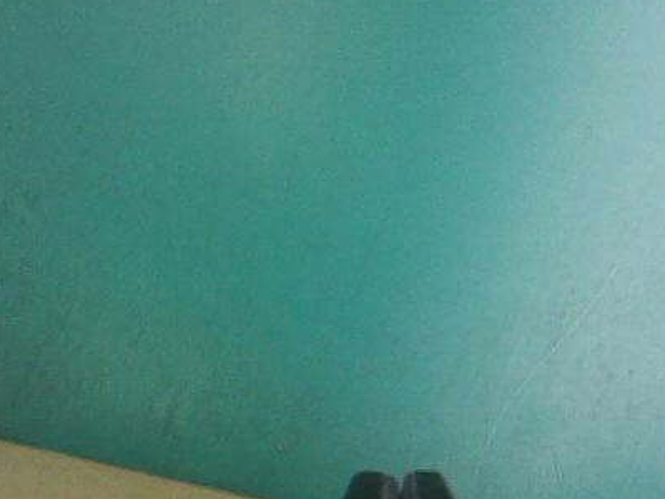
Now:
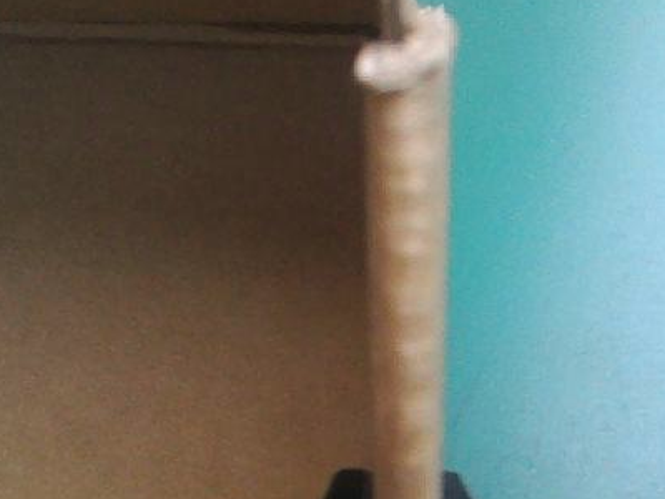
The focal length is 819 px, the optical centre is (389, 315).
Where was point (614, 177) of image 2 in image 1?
[512, 70]
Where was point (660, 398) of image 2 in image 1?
[528, 279]
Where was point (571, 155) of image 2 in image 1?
[477, 47]
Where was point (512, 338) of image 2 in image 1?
[420, 228]
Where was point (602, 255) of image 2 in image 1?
[496, 150]
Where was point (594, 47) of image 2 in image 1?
out of view
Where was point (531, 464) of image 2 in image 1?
[428, 333]
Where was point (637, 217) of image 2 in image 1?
[528, 111]
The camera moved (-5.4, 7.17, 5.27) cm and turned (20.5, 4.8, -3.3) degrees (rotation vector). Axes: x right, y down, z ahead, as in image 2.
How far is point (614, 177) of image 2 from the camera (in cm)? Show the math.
Match in image 1: (512, 70)
Lens distortion: small
With the camera's turn undone = (512, 70) rotated by (-20.5, -4.8, 3.3) degrees = (443, 376)
Disparity in y = 376 - 177 = 199 px
Pixels from centre = 376 - 315 = 61 px
Depth = (focal length × move down - pixels from centre × move ahead) / disparity = (819 × 7.17 - 61 × 5.27) / 199 = (5872.23 - 321.47) / 199 = 5550.76 / 199 = 27.9 cm
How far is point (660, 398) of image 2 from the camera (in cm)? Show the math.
Match in image 1: (528, 279)
Lens distortion: small
With the camera's turn undone = (528, 279) rotated by (-20.5, -4.8, 3.3) degrees = (456, 586)
Disparity in x = 456 - 660 = -204 px
Pixels from centre = 456 - 389 = 67 px
Depth = (focal length × move right - pixels from centre × move ahead) / disparity = (819 × (-5.4) - 67 × 5.27) / (-204) = (-4422.6 - 353.09) / (-204) = -4775.69 / (-204) = 23.4 cm
